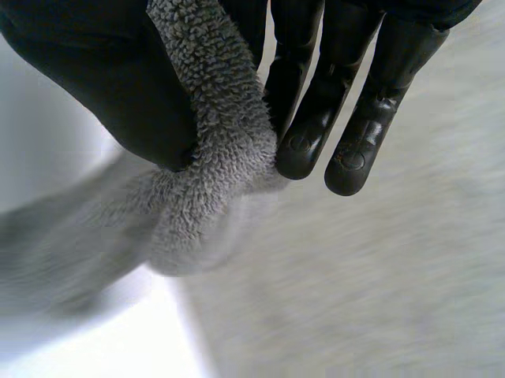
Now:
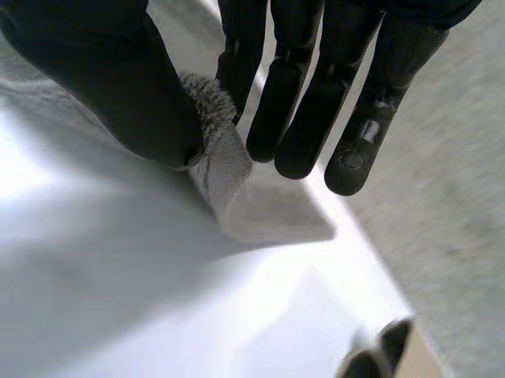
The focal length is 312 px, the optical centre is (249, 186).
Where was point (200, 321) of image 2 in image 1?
out of view
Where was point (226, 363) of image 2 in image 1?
out of view
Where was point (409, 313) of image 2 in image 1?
out of view
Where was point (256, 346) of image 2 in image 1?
out of view
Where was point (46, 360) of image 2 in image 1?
out of view
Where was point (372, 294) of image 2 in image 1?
out of view
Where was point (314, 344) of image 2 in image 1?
out of view
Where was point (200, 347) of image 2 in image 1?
out of view
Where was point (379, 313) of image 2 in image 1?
out of view
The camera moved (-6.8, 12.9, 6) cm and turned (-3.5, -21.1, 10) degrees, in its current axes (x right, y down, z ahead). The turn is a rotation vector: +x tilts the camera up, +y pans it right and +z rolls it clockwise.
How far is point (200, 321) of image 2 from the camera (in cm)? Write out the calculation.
In image 1: out of view, so can't triangulate
Depth by eye ~ 19.1 cm
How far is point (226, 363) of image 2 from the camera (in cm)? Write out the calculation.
In image 1: out of view, so can't triangulate
Depth by eye ~ 18.8 cm
